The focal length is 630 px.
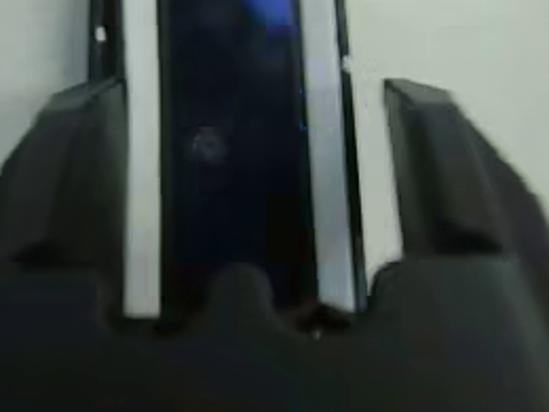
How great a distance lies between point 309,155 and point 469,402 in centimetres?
6.0

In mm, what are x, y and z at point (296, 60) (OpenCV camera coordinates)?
(4, -26, 108)

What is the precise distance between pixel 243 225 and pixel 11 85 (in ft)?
0.196

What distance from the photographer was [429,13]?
14.5cm

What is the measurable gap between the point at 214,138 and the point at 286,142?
0.012 metres

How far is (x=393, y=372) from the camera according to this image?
55 millimetres

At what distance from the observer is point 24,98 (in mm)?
125

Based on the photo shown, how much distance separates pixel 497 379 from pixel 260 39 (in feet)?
0.233

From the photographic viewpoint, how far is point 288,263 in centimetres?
10.4

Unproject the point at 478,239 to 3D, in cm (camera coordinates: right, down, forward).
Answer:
(2.4, 0.4, 7.6)

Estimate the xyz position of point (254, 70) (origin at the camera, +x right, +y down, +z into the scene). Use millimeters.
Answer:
(-3, -23, 107)

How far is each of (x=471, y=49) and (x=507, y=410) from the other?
111 mm

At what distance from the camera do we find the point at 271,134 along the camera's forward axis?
0.348 ft

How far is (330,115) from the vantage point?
10.8 cm

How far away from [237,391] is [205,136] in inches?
2.28

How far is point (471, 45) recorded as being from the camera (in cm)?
14.6

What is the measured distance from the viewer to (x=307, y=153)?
0.107 meters

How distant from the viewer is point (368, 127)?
13.9 cm
